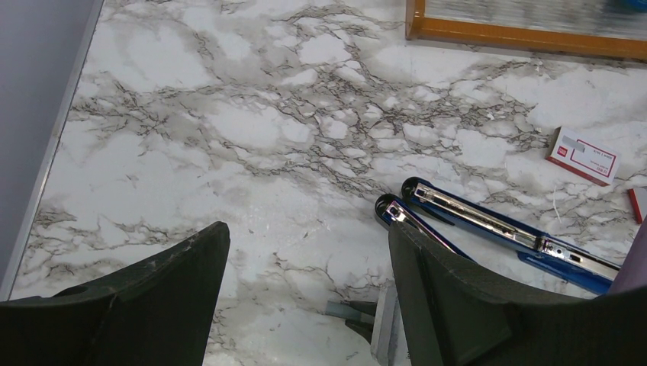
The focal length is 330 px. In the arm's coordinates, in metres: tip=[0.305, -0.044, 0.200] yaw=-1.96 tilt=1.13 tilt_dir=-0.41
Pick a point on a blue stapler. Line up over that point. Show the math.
Blue stapler: pixel (488, 221)
Where the gripper would land: (311, 252)
Gap right in the image ~ 0.169 m
Gap up in the image ~ 0.026 m
Image right, in the arm's axes = (cos(yaw), sin(yaw)) = (cos(-1.96), sin(-1.96)) = (-0.379, -0.925)
Image up, in the arm's axes = (-sin(yaw), cos(yaw)) = (0.925, -0.379)
Move = gap right * image right + gap up * image up = 0.169 * (-0.379, -0.925) + 0.026 * (0.925, -0.379) = (-0.040, -0.166) m
Goal = tip + move = (0.305, -0.044) + (-0.040, -0.166) = (0.265, -0.210) m
Distance to move = sqrt((-0.040)**2 + (-0.166)**2) = 0.171 m
Lined up before moving (within 0.02 m)? 0.171 >= 0.02, so no
